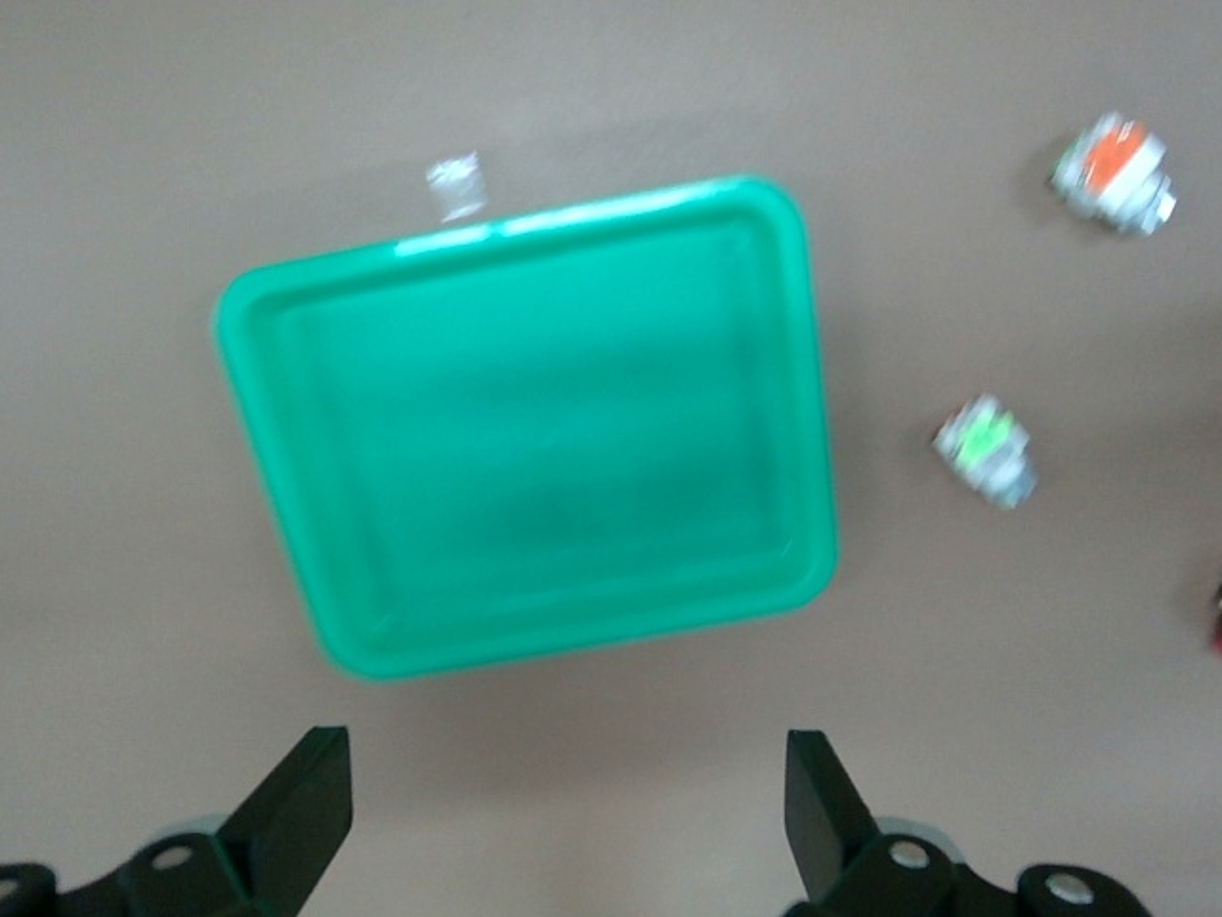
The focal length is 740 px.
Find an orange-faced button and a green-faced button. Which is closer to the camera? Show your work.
Orange-faced button: at (1112, 172), depth: about 41.0 cm
Green-faced button: at (984, 449), depth: about 45.8 cm
Comparison: 41.0 < 45.8
Closer to the camera: orange-faced button
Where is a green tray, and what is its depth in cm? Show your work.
Location: (526, 430)
Opposite edges: (265, 484), (821, 383)
Apparent size = sqrt((821 - 265)^2 + (484 - 383)^2) = 565 px
Physical size: about 33.6 cm
Depth = focal length * physical size / apparent size = 740 * 33.6 / 565 = 44.0 cm
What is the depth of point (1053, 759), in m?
0.562
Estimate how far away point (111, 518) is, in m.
0.479
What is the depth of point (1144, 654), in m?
0.533
